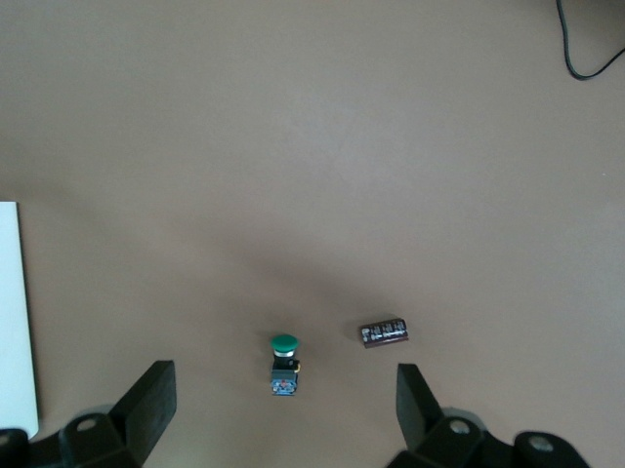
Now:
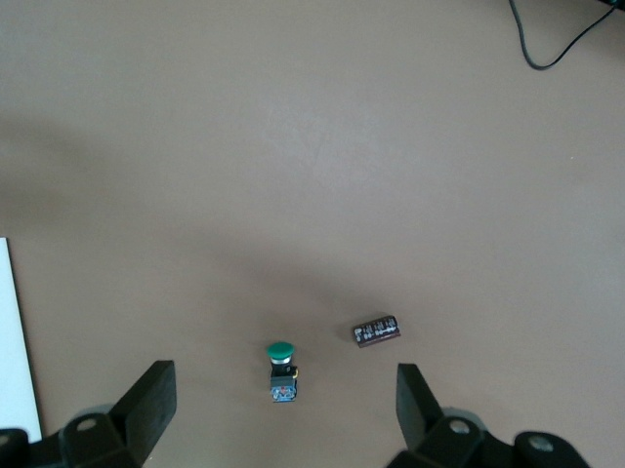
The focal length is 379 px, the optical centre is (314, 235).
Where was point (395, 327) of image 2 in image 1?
[403, 330]
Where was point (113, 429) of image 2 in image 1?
on the gripper
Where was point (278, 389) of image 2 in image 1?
[279, 382]
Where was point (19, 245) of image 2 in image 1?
[27, 211]
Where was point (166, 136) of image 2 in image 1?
[187, 114]
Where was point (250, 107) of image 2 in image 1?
[277, 91]
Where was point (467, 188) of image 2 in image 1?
[491, 196]
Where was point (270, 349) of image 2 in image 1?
[273, 341]
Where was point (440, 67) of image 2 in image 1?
[477, 68]
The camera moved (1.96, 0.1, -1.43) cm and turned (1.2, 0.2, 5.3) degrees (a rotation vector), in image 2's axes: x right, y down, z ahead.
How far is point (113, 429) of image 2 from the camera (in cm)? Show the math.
In image 1: it moves with the camera, so can't triangulate
Estimated depth ≈ 10.8 cm
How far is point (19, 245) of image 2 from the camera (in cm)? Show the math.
In image 1: (27, 211)
Lens distortion: small
Corrected for the turn = (27, 211) rotated by (-1.2, -0.2, -5.3) degrees = (24, 246)
Disparity in x = 24 - 19 = 5 px, too small to triangulate
Estimated depth ≈ 54.8 cm
